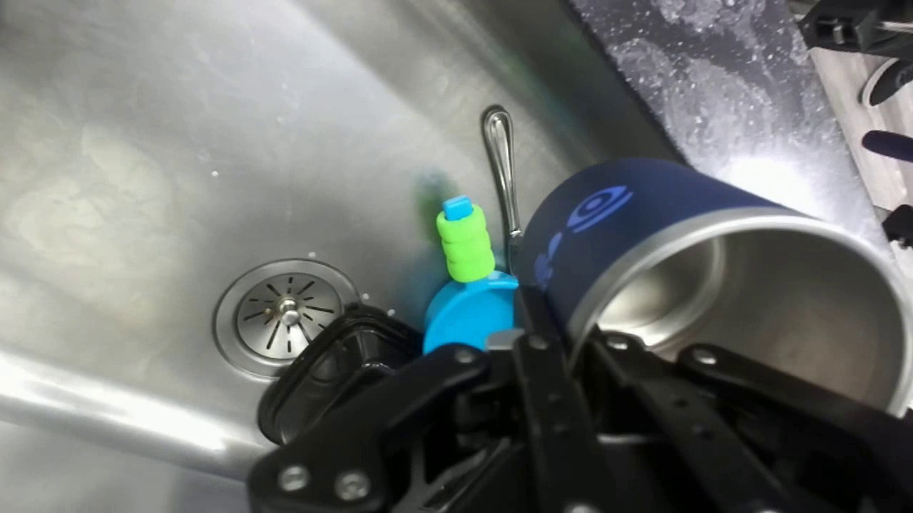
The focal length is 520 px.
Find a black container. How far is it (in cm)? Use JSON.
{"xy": [343, 364], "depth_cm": 41.2}
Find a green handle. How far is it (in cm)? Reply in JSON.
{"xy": [467, 245], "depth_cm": 37.7}
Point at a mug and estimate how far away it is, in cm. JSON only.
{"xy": [634, 206], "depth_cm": 13.9}
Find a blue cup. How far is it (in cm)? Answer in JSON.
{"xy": [467, 312], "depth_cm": 44.4}
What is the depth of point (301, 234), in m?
0.38
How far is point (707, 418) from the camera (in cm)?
9.3
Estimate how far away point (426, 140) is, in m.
0.38
